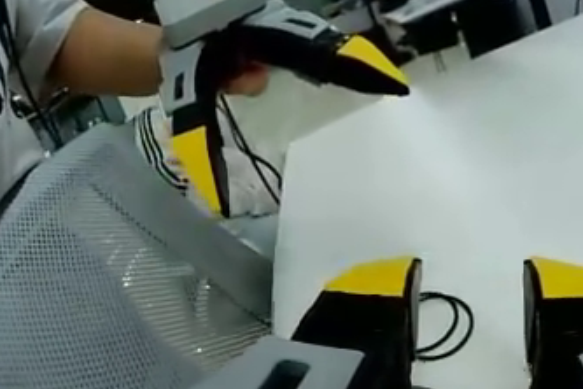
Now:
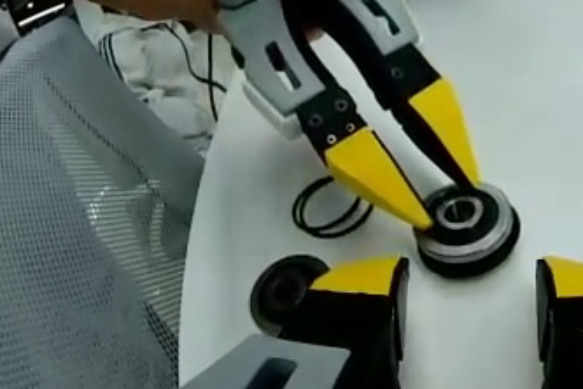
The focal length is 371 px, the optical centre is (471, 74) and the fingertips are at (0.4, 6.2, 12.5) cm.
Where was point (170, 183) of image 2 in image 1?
[228, 277]
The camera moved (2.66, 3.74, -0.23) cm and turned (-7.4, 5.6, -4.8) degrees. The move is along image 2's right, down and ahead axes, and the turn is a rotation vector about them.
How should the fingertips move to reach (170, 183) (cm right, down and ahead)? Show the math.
In image 1: (228, 277)
Lens distortion: too large to triangulate
Estimated depth ≈ 20.5 cm
Right of the camera ≈ -23.0 cm
Down from the camera ≈ 8.3 cm
From the fingertips = (right, down, depth) - fingertips = (-23.0, 8.3, 20.5) - (0.4, 6.2, 12.5) = (-23.4, 2.1, 8.0) cm
Would closing now pinch that exact spot? no
